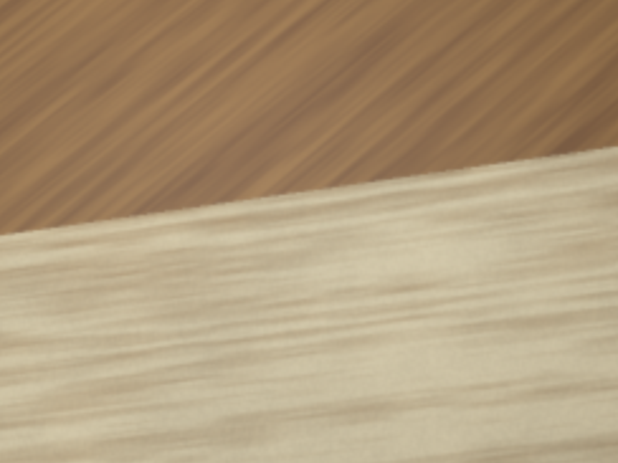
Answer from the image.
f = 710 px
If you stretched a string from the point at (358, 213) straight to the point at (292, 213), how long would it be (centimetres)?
Roughly 1.4 cm.

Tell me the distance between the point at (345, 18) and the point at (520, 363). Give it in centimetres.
Roughly 8.5 cm.

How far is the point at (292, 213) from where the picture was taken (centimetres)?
Roughly 15.3 cm.

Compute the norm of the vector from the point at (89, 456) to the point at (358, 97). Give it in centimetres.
Roughly 9.3 cm.

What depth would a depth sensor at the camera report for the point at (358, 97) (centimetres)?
Roughly 15.7 cm.

